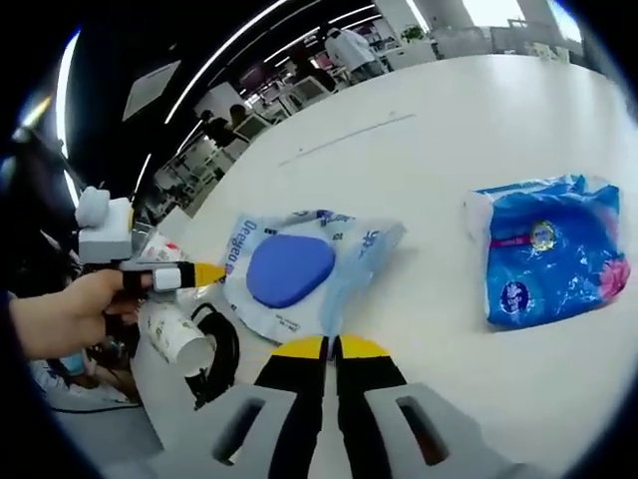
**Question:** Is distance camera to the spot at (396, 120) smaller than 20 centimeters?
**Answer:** No

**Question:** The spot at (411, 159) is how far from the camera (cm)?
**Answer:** The camera is 21.2 centimeters from the spot at (411, 159).

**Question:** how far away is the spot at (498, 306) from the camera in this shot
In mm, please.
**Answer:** It's roughly 77 millimeters from the lens.

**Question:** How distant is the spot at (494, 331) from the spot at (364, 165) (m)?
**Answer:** It's about 0.230 meters.

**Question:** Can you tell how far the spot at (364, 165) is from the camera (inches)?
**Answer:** The depth is 9.9 inches.

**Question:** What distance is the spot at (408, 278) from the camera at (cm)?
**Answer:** Around 13.6 centimeters.

